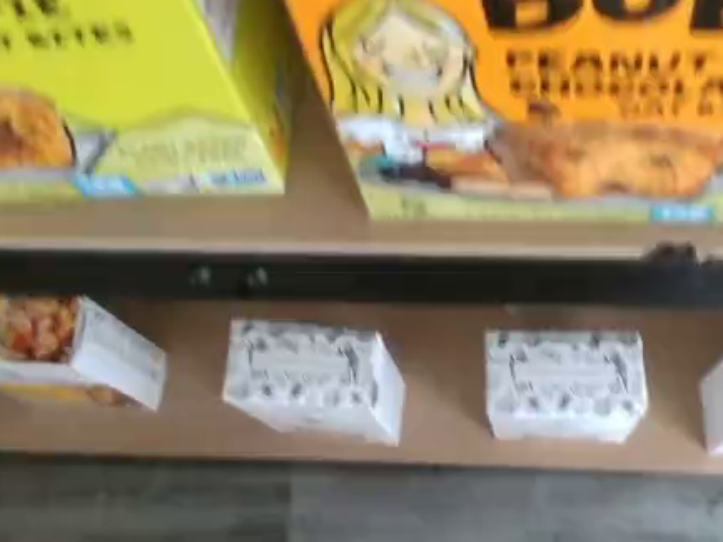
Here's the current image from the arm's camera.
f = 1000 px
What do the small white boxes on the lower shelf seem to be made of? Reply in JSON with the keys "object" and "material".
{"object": "small white boxes", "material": "cardboard"}

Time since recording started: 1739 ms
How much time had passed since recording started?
1739 ms had passed since recording started.

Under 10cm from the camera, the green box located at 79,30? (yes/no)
no

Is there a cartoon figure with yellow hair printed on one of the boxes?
Yes, a cartoon figure with long yellow hair is printed on the orange box.

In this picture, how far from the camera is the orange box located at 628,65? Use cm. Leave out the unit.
21.8

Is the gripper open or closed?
The gripper can't be seen in this photo, so there is no telling whether it is open or closed.

